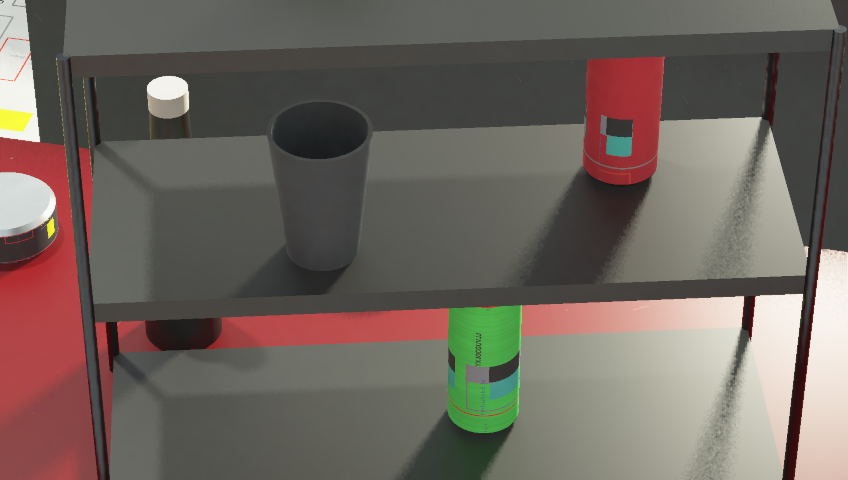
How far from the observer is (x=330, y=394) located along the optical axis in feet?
6.799

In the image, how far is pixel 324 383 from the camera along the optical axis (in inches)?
81.98

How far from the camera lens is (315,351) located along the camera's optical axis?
2111 mm

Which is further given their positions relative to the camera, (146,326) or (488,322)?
(146,326)

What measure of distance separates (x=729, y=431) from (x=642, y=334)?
12.5 cm

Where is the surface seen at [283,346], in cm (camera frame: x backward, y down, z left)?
(-211.6, 8.2, 10.8)

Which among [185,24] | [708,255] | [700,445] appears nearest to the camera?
[185,24]

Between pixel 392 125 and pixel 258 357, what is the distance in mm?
460

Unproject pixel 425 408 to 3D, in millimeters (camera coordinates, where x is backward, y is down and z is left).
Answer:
(-2060, 126, -1)

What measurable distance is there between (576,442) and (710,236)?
0.218 m

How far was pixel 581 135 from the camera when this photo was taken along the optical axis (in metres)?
1.992

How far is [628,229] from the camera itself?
6.252 feet

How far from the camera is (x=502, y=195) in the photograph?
6.351ft

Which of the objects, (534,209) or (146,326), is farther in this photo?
(146,326)

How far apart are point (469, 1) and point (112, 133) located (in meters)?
0.886

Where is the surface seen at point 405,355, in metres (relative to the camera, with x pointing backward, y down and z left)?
(-2.108, 0.089, 0.014)

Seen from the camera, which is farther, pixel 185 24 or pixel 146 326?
pixel 146 326

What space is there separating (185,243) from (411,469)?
255 mm

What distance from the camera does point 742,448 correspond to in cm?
202.6

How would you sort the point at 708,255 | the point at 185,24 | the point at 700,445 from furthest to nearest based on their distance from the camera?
the point at 700,445
the point at 708,255
the point at 185,24

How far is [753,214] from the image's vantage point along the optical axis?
191.9 centimetres

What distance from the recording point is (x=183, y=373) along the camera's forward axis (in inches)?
82.32

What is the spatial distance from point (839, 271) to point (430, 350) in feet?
1.152
